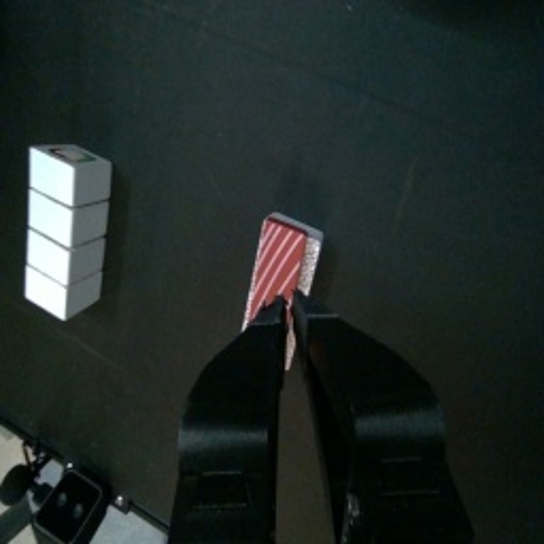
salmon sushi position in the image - <283, 266>
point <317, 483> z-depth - 26 cm
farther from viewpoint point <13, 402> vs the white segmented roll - point <13, 402>
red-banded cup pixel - not visible
